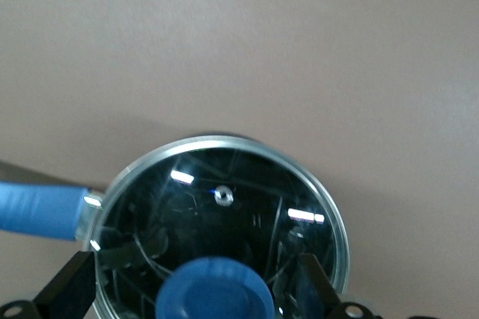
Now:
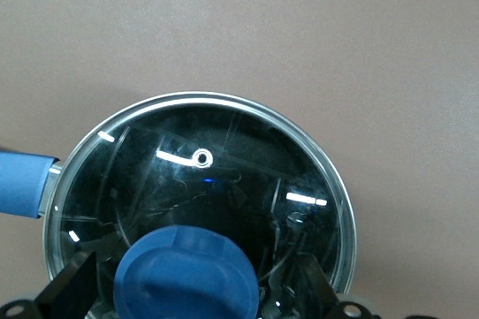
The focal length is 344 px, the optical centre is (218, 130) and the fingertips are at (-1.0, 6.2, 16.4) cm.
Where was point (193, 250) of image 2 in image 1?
[222, 278]
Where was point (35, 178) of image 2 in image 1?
[73, 207]
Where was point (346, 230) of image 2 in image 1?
[340, 243]
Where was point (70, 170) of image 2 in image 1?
[107, 205]
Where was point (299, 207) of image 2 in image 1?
[299, 222]
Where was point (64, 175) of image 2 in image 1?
[102, 209]
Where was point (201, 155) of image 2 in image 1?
[222, 192]
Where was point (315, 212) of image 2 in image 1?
[314, 228]
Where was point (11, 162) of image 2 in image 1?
[53, 193]
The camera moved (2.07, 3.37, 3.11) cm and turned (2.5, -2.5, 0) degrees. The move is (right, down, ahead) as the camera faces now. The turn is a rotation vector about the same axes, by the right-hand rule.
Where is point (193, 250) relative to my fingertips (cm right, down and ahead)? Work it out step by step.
Match in image 1: (222, 278)
Lens distortion: small
With the camera's turn undone = (222, 278) rotated by (-2.5, 2.5, 0) degrees = (237, 296)
Parallax in y = 296 - 250 = 46 px
Pixels from centre = 296 - 130 = 166 px
Depth = (focal length · move down - pixels from centre · move ahead) / parallax = (344 · 3.37 - 166 · 3.11) / 46 = (1159.28 - 516.26) / 46 = 643.02 / 46 = 14.0 cm
Right of the camera = (x - centre x) · depth / focal length = (193 - 218) · 14.0 / 344 = -1.0 cm
Down from the camera = (y - centre y) · depth / focal length = (250 - 130) · 14.0 / 344 = 4.9 cm
Offset = (right, down, depth) - fingertips = (-1.0, 4.9, 14.0) - (-1.0, 6.2, 16.4) = (0.0, -1.3, -2.4) cm
Is that point where the fingertips would close? maybe
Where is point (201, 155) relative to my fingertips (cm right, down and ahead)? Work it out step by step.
Match in image 1: (222, 192)
Lens distortion: small
With the camera's turn undone = (222, 192) rotated by (-2.5, 2.5, 0) degrees = (237, 208)
Parallax in y = 208 - 155 = 53 px
Pixels from centre = 208 - 130 = 78 px
Depth = (focal length · move down - pixels from centre · move ahead) / parallax = (344 · 3.37 - 78 · 3.11) / 53 = (1159.28 - 242.58) / 53 = 916.7 / 53 = 17.3 cm
Right of the camera = (x - centre x) · depth / focal length = (201 - 218) · 17.3 / 344 = -0.9 cm
Down from the camera = (y - centre y) · depth / focal length = (155 - 130) · 17.3 / 344 = 1.3 cm
Offset = (right, down, depth) - fingertips = (-0.9, 1.3, 17.3) - (-1.0, 6.2, 16.4) = (0.1, -4.9, 0.9) cm
Is that point where the fingertips would close? no
